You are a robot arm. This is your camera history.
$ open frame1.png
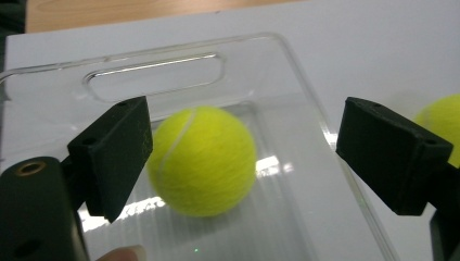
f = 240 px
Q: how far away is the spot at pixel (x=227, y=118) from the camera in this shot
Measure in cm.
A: Somewhere near 13.6 cm.
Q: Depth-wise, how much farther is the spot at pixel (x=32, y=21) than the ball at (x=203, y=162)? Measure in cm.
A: 13.8 cm, approximately.
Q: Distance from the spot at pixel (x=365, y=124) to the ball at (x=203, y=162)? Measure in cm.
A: 7.3 cm or so.
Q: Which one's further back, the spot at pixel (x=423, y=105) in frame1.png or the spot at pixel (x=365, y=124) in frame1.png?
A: the spot at pixel (x=423, y=105) in frame1.png
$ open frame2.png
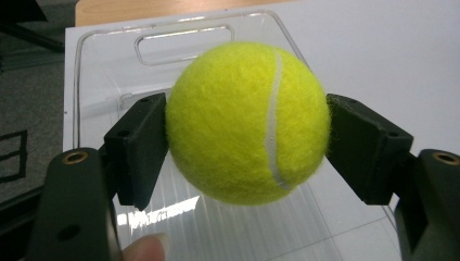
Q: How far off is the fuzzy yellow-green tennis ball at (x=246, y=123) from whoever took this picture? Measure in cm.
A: Looks like 8.4 cm.
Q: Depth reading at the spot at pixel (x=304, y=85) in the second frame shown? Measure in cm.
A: Depth: 9.0 cm.
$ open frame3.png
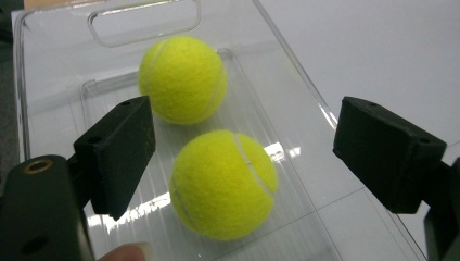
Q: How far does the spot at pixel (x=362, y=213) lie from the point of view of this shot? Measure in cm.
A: It's roughly 18.8 cm from the lens.
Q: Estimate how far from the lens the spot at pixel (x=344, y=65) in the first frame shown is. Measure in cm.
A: The depth is 24.5 cm.
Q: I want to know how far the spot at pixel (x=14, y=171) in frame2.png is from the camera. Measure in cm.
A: 85.7 cm or so.
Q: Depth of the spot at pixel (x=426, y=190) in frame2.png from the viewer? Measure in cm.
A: 6.3 cm or so.
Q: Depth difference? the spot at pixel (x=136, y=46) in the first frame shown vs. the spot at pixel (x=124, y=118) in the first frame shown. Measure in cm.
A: 15.0 cm, approximately.
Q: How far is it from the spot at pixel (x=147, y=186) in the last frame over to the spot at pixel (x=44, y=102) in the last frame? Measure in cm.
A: The distance is about 12.5 cm.
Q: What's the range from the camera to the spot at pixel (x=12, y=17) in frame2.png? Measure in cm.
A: 99.9 cm, roughly.
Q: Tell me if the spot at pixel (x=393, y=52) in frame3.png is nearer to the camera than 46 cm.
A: Yes.
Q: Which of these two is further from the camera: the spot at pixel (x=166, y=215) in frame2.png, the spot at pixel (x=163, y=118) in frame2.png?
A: I think the spot at pixel (x=166, y=215) in frame2.png.
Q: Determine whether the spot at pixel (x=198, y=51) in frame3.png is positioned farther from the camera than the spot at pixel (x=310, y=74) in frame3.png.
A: No.
